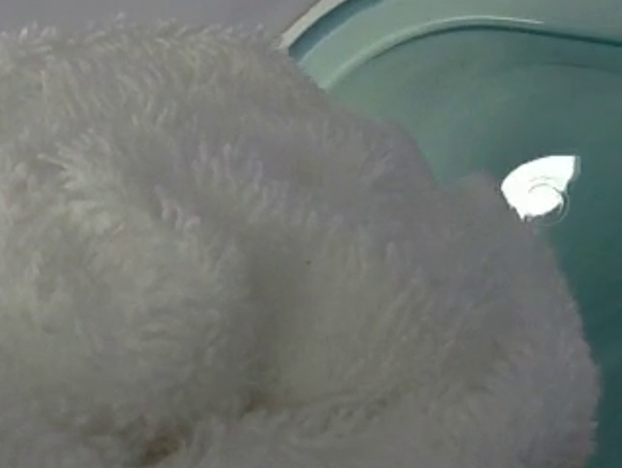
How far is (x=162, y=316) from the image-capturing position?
0.224 ft

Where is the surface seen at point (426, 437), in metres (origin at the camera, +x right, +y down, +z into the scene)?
(0.010, 0.019, 0.070)

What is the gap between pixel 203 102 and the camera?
87mm

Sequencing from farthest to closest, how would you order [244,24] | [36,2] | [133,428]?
[244,24]
[36,2]
[133,428]

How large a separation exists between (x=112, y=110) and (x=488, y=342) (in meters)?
0.046

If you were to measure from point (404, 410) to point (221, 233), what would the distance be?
0.080ft

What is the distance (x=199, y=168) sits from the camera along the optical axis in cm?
8.0

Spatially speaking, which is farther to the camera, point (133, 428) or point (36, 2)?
point (36, 2)

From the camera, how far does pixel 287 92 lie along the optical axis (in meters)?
0.091

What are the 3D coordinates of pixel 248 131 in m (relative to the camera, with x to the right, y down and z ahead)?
(-0.007, -0.011, 0.085)

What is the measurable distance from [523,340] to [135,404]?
0.127 ft

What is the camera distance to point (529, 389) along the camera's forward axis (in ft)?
0.245

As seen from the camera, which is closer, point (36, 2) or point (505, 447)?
point (505, 447)

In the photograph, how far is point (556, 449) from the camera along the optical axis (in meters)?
0.073

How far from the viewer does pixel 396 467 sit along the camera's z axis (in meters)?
0.068

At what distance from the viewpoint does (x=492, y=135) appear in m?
0.268

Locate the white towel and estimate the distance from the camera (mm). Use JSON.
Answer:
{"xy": [182, 402], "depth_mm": 68}
